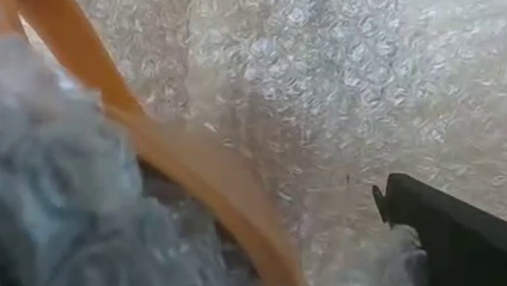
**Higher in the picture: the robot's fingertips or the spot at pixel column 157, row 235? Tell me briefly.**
In the picture, the robot's fingertips appear higher than the spot at pixel column 157, row 235.

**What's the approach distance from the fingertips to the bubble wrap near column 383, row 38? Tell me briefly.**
5.3 cm along the approach axis.

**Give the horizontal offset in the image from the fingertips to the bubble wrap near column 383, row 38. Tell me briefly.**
About 3.7 cm to the right, I think.

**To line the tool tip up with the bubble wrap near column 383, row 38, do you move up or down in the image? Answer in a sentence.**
It's up.

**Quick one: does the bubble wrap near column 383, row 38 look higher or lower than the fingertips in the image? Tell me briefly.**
In the image, the bubble wrap near column 383, row 38 appears higher than the fingertips.

